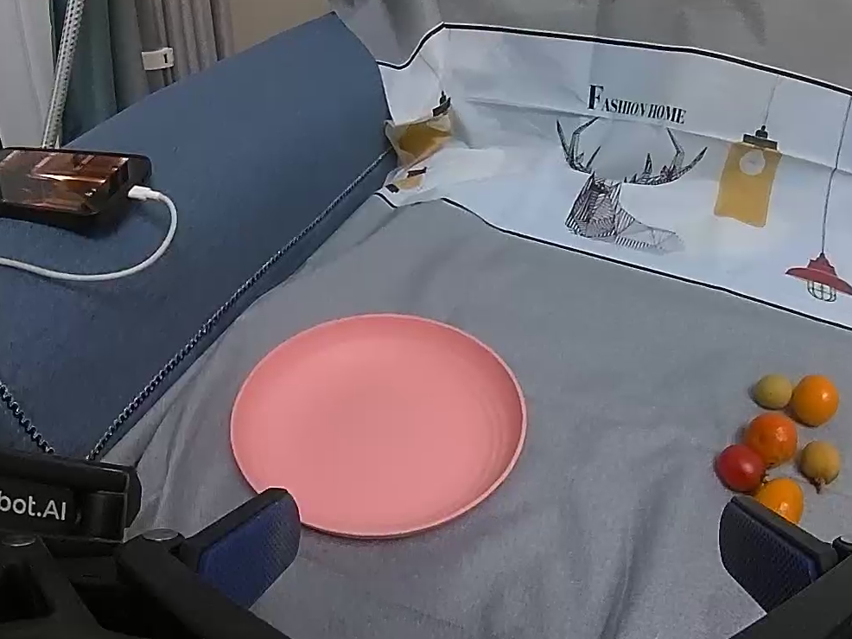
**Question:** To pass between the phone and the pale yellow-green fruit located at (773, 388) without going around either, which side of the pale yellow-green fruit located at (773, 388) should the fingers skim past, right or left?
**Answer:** left

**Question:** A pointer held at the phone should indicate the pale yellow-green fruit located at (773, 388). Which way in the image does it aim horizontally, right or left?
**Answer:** right

